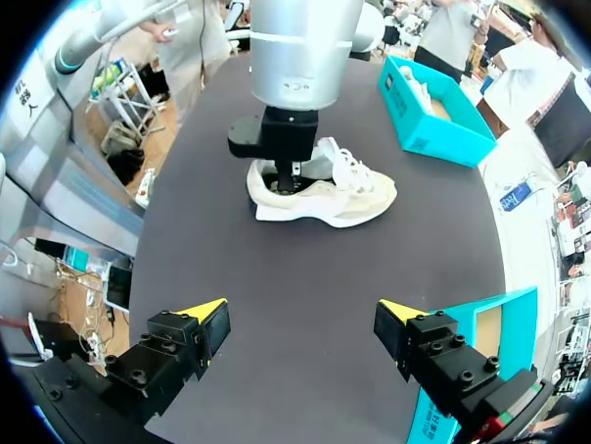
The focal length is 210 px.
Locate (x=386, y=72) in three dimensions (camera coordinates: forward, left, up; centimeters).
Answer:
(51.9, -30.3, 51.9)

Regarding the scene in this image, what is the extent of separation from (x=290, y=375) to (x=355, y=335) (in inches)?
5.56

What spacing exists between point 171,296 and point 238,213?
0.224 metres

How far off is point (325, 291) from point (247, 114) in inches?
19.88

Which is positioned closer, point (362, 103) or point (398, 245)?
point (398, 245)

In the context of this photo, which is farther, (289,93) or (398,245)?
(398,245)

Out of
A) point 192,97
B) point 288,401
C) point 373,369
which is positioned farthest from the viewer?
point 192,97

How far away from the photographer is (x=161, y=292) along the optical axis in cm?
34.4

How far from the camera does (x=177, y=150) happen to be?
480 millimetres

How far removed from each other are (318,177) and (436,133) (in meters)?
0.345

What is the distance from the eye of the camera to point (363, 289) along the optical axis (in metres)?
0.353

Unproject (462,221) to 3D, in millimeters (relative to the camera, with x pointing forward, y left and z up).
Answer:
(404, -430, 6)

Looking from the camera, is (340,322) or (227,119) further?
(227,119)

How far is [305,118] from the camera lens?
0.689 ft

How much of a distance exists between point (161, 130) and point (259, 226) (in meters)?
1.956

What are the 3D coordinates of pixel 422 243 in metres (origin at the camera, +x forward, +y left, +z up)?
(0.384, -0.274, -0.045)

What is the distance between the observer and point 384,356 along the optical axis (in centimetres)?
30.3

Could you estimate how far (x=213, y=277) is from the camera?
0.360 metres

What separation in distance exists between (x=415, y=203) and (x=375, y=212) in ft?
0.456

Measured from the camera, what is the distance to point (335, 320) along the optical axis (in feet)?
1.092

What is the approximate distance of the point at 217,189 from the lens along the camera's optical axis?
430 mm

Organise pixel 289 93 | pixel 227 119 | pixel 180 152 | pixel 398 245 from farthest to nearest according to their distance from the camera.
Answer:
pixel 227 119
pixel 180 152
pixel 398 245
pixel 289 93

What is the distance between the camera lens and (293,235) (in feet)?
1.284
